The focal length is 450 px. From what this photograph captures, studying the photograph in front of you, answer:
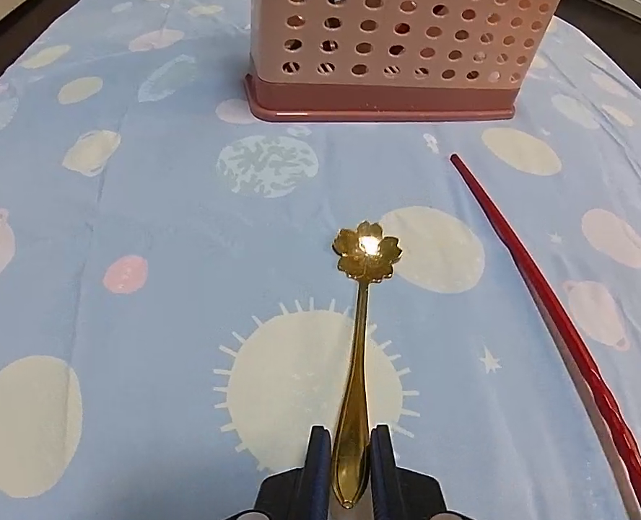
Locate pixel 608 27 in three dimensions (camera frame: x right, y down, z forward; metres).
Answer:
(0.647, -0.578, 0.776)

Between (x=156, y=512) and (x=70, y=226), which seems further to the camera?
(x=70, y=226)

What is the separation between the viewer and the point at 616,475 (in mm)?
132

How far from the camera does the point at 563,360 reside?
16.4cm

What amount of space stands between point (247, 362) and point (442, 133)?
0.186 meters

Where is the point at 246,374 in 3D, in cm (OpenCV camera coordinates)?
(-2.6, 3.9, 15.0)

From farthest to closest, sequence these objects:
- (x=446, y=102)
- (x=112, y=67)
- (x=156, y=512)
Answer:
(x=112, y=67), (x=446, y=102), (x=156, y=512)

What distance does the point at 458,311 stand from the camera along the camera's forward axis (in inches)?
6.89

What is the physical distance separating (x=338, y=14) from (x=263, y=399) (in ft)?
0.619

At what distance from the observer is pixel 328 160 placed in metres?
0.228

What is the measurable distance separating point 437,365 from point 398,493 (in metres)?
0.081

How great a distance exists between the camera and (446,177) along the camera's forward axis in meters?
0.230

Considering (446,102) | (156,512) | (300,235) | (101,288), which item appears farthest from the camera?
(446,102)

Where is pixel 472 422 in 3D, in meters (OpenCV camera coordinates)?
(0.054, 0.057, 0.144)

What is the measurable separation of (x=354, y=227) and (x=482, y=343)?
7.5 cm

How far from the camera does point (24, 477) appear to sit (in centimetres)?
11.5

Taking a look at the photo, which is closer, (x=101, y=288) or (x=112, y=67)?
(x=101, y=288)

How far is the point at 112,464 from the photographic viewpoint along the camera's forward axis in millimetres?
124

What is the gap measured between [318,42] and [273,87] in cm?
3.7

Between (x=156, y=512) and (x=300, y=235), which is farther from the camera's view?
(x=300, y=235)

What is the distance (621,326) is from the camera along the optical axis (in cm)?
17.9

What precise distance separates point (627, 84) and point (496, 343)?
45.9 centimetres

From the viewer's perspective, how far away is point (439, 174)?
0.758 feet
